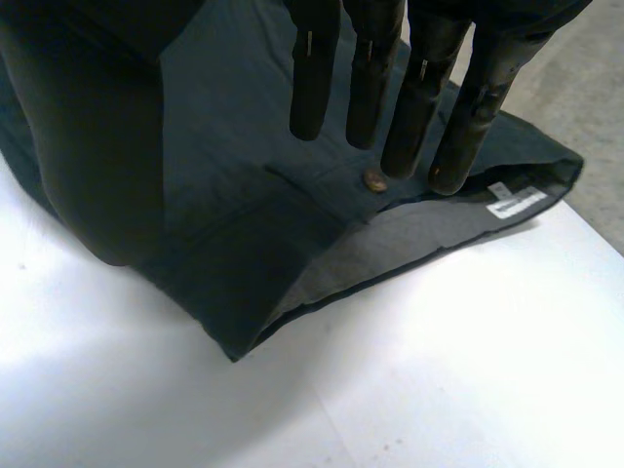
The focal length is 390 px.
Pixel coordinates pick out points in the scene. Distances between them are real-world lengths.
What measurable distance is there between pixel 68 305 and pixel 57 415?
34 mm

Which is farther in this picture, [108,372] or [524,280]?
[524,280]

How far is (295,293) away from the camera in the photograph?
0.172 metres

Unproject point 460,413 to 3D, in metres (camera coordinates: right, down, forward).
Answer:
(0.069, 0.083, 0.172)

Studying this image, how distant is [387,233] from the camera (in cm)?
23.7

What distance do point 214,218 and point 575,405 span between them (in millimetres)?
228

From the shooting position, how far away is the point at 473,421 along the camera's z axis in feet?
0.567

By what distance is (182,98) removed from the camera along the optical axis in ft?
0.753

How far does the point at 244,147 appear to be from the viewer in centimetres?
22.0

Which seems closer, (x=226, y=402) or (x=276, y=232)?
(x=226, y=402)

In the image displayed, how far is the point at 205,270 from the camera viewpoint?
158mm

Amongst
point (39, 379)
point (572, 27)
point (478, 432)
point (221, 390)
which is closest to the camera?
point (39, 379)

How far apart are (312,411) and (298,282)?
5.8 centimetres

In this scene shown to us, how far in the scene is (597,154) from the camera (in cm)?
51.2

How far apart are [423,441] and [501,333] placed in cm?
10.5

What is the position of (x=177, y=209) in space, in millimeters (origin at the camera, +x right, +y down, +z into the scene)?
(-57, -10, 168)

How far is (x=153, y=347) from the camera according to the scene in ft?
0.417

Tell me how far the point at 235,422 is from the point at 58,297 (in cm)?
7.1

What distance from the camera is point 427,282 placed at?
0.227 m

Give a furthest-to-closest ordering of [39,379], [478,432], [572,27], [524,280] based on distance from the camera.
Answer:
[572,27] > [524,280] > [478,432] > [39,379]

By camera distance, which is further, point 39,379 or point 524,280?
point 524,280

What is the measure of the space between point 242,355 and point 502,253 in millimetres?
247

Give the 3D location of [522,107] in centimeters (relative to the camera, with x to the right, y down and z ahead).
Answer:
(32.0, -18.5, 57.1)
